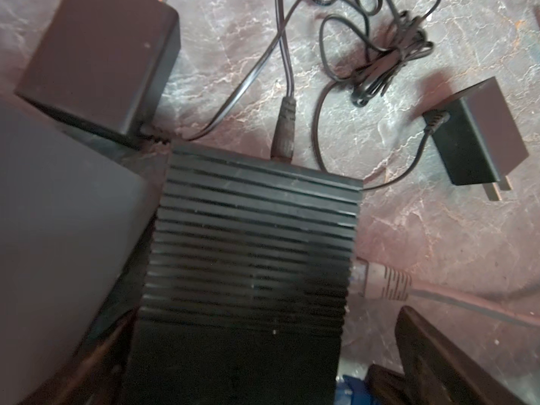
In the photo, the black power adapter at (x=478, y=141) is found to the right of the gripper.
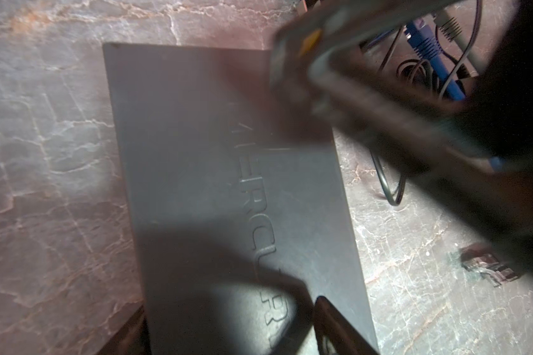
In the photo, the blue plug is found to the right of the gripper.
